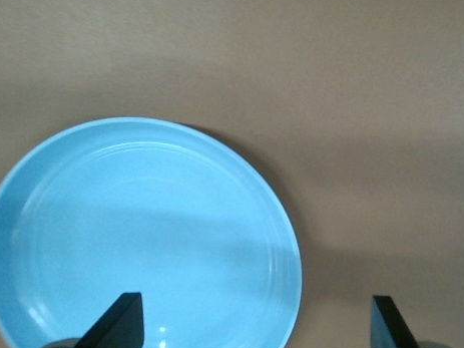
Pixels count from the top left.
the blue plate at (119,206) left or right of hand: Left
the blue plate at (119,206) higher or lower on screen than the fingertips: Higher
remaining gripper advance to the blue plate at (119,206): 3.6 in
